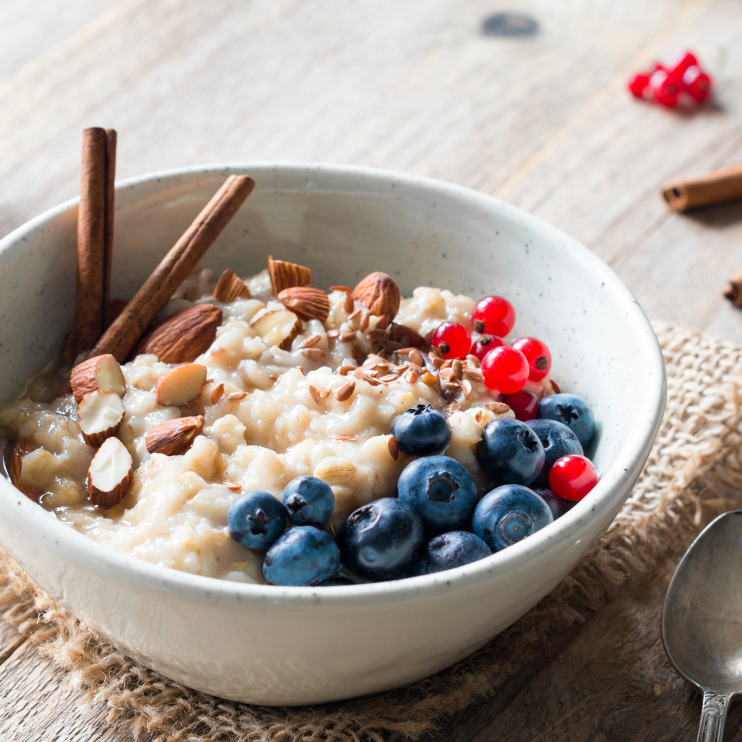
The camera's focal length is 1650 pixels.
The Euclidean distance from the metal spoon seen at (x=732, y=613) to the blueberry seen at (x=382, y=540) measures 8 centimetres.
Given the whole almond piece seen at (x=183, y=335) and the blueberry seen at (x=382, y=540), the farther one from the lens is the whole almond piece.
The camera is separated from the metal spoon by 34 centimetres.
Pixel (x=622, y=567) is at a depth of 35 centimetres.
